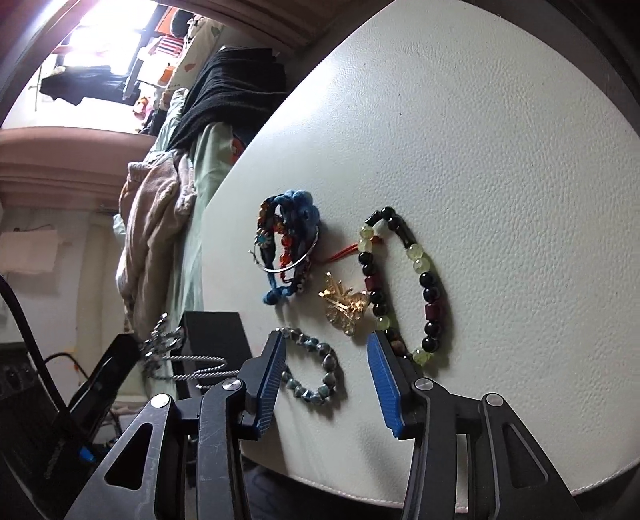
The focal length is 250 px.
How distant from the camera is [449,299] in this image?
98mm

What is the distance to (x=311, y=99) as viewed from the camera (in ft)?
0.597

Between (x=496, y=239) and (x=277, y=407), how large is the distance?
193 millimetres

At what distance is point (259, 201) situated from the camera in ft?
0.741

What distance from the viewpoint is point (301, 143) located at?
18.5 cm

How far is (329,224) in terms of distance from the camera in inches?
6.14

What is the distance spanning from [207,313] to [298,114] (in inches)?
8.14

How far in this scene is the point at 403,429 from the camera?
0.203 ft

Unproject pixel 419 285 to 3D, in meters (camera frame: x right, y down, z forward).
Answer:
(0.045, 0.004, 0.110)

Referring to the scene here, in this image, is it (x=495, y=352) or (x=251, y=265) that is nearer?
(x=495, y=352)

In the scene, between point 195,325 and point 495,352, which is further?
point 195,325

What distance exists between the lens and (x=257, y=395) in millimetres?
71

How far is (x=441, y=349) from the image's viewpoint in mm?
98

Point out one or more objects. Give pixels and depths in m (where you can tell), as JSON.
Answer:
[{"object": "gold brooch", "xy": [344, 306], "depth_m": 0.140}, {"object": "grey-blue bracelet", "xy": [311, 373]}, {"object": "white table", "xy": [500, 159], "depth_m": 0.079}, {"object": "silver chain", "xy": [187, 360]}, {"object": "black-and-green bracelet", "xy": [401, 279]}]

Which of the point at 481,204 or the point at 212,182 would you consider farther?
the point at 212,182

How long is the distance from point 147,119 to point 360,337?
2540 millimetres

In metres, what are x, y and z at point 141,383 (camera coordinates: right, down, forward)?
(-1.515, 0.899, 1.496)

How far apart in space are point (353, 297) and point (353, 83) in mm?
160
